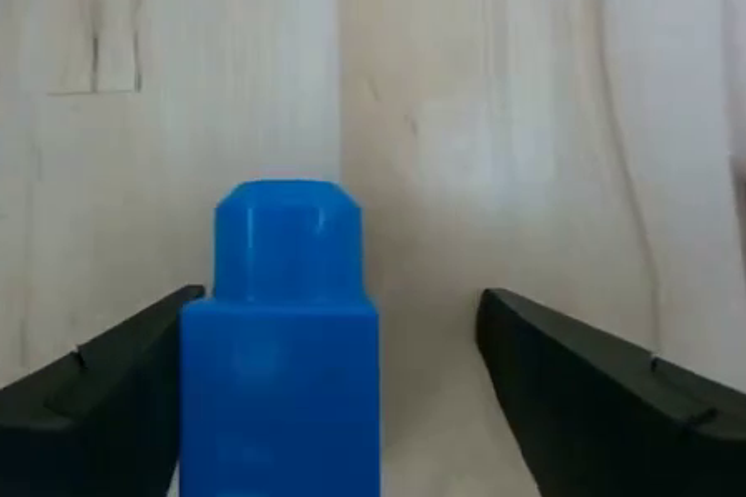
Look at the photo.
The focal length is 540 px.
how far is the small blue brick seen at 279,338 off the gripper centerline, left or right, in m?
0.013 meters to the left
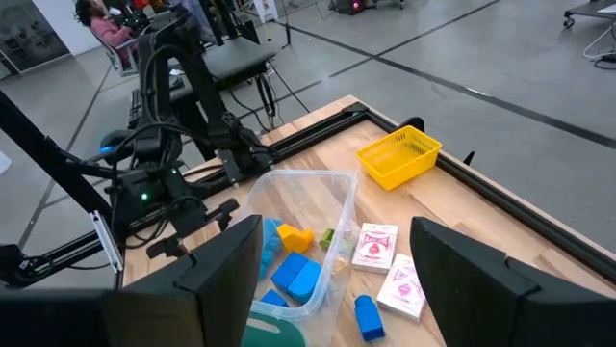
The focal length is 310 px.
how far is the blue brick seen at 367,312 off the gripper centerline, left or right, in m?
0.075 meters to the right
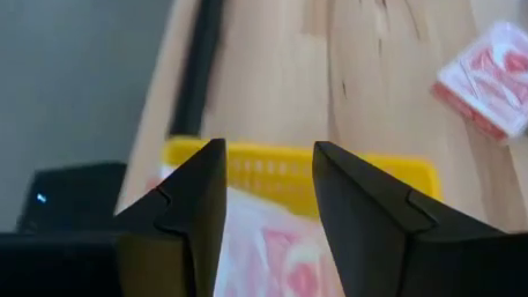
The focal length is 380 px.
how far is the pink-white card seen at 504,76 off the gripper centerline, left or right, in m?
0.189 meters to the right
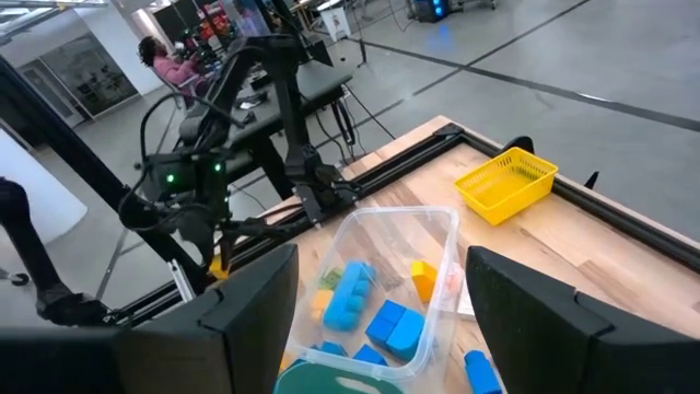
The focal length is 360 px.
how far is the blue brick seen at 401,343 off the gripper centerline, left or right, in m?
0.062 meters to the right
